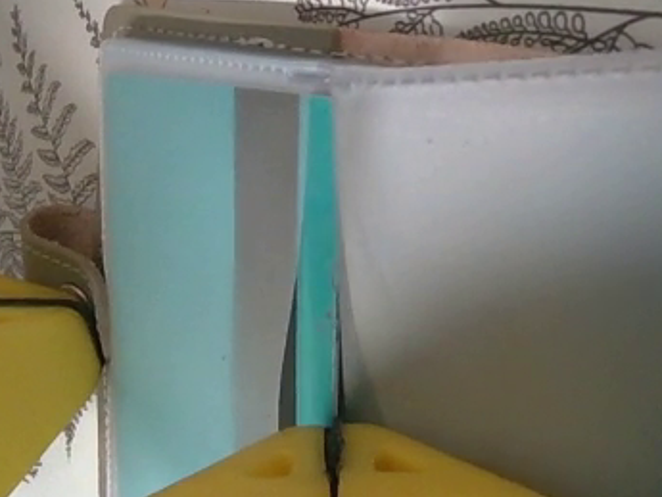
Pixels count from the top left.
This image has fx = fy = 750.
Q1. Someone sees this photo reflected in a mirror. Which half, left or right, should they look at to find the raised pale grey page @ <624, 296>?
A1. left

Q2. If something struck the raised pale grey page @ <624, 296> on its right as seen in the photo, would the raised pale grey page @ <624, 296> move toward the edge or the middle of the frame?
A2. the middle

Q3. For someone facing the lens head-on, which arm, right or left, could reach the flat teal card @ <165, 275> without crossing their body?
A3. right

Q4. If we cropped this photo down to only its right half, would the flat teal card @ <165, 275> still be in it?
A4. no

